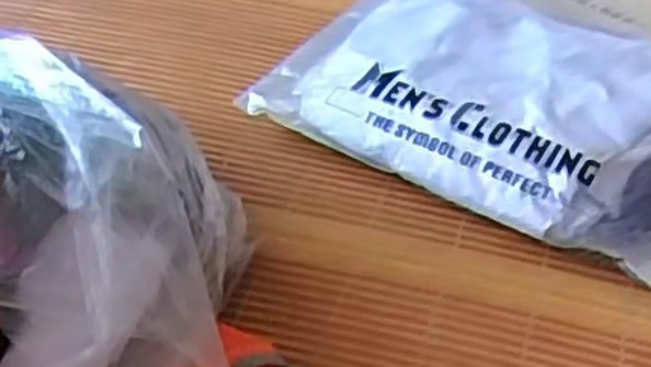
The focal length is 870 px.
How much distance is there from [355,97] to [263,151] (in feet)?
0.286

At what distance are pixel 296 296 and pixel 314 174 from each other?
0.386 ft

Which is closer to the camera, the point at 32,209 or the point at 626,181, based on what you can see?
the point at 32,209

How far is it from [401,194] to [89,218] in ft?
0.827

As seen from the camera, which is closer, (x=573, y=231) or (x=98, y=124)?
(x=98, y=124)

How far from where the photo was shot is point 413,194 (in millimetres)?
653

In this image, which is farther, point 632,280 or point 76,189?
point 632,280

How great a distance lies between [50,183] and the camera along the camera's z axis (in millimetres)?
498

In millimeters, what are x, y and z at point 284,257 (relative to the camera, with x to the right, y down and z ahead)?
(-29, 53, 633)

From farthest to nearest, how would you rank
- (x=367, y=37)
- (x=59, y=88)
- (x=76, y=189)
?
1. (x=367, y=37)
2. (x=59, y=88)
3. (x=76, y=189)

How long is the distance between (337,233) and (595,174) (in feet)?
0.632

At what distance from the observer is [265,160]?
2.294ft

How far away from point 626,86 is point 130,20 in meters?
0.470

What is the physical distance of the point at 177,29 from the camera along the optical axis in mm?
848

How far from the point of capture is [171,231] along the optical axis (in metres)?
0.506

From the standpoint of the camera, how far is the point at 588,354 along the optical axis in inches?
22.02

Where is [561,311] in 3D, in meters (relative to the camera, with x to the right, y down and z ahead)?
(0.161, 0.088, 0.584)

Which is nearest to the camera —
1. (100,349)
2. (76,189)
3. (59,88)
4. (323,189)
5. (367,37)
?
(100,349)

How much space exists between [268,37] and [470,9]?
0.625ft

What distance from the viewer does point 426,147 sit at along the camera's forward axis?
0.646 m

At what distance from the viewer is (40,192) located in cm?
48.7

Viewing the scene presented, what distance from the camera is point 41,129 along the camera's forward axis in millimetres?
507

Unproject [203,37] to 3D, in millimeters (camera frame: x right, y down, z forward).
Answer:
(-113, -137, 834)
